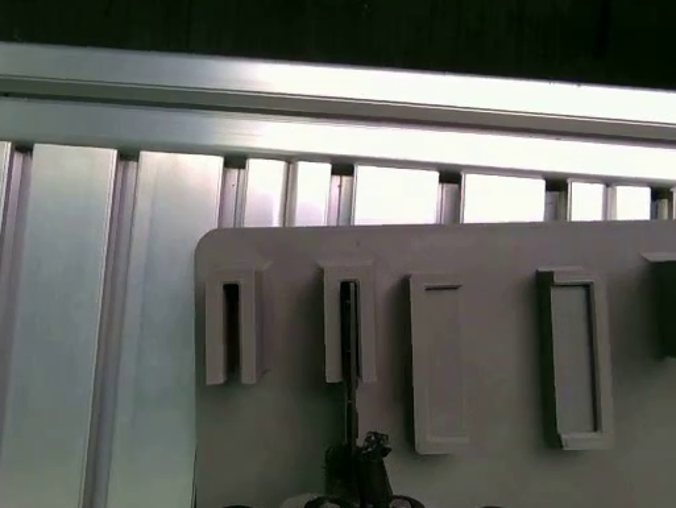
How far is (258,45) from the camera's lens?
1.00m

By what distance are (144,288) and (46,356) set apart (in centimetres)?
4.3

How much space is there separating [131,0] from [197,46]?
16.2 centimetres

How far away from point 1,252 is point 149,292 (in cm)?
5.7

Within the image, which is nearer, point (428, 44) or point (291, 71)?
point (291, 71)

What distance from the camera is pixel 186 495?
0.18 meters

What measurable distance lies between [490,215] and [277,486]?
4.78 inches

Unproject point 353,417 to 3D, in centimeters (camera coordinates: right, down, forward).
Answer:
(0.5, 5.1, 16.6)

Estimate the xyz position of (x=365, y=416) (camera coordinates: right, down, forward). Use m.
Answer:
(0.009, 0.056, 0.181)

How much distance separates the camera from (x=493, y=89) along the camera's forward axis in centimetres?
19.4

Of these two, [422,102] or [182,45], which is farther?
[182,45]

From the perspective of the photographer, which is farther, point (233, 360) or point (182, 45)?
point (182, 45)

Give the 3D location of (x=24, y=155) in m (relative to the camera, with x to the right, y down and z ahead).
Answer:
(-0.117, -0.037, 0.188)

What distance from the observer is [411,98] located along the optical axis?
7.58 inches

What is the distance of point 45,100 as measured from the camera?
0.19 meters

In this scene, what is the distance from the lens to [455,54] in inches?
40.14

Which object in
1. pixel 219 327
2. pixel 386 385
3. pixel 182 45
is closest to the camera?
pixel 219 327

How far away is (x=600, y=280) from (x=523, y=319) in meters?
0.03

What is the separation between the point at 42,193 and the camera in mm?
185

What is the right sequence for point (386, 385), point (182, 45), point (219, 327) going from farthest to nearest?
point (182, 45) > point (386, 385) > point (219, 327)

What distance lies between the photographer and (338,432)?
180mm

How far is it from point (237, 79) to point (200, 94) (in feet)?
0.05

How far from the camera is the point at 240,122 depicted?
19.0cm
